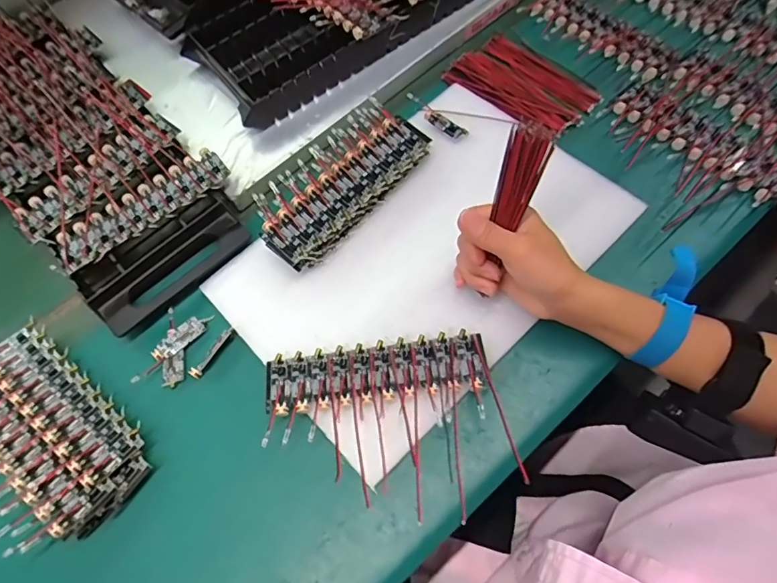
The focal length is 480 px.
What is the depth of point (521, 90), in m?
0.472
